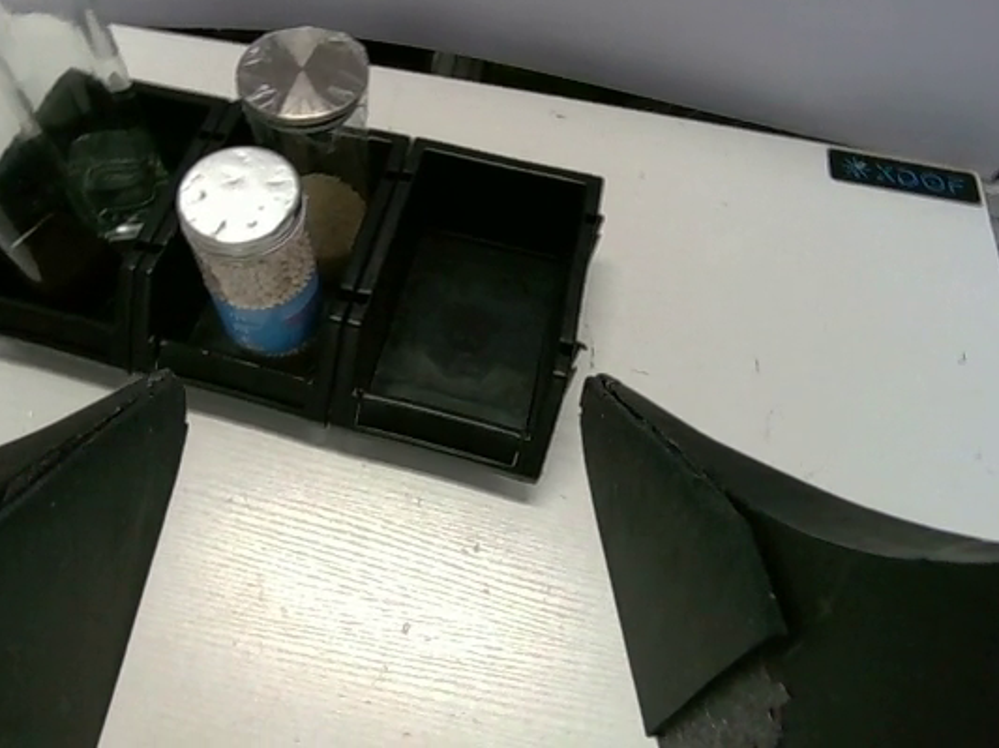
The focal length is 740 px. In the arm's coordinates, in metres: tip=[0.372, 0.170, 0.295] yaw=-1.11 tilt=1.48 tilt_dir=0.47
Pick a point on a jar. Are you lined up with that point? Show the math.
Jar: at (238, 203)
Spot straight below the gripper: (399, 636)
Offset right in the image ≈ -0.075 m
Offset up in the image ≈ 0.157 m
Image right, in the arm's axes = (cos(yaw), sin(yaw)) = (cos(-1.11), sin(-1.11)) = (0.445, -0.896)
Image up, in the arm's axes = (-sin(yaw), cos(yaw)) = (0.896, 0.445)
Move = offset right × image right + offset up × image up = -0.075 × (0.445, -0.896) + 0.157 × (0.896, 0.445) = (0.107, 0.137) m
Goal = tip + move = (0.372, 0.170) + (0.107, 0.137) = (0.479, 0.307) m
Distance to move = √(0.107² + 0.137²) = 0.174 m
Lined up (within 0.02 m)? 0.174 ≥ 0.02, so no
